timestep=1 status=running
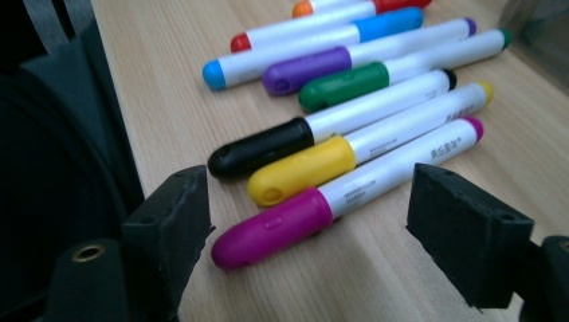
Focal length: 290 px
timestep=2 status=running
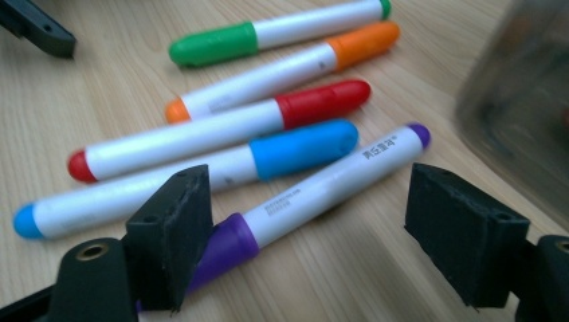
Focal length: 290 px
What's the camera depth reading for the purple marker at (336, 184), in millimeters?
112
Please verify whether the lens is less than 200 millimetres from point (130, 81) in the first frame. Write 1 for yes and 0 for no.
1
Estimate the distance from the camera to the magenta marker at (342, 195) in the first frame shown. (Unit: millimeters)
116
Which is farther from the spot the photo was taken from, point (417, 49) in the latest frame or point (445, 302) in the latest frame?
point (417, 49) in the latest frame
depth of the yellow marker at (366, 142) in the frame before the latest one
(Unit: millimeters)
129
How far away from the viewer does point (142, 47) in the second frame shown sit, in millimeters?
172
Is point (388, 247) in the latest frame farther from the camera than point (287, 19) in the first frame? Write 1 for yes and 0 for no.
0
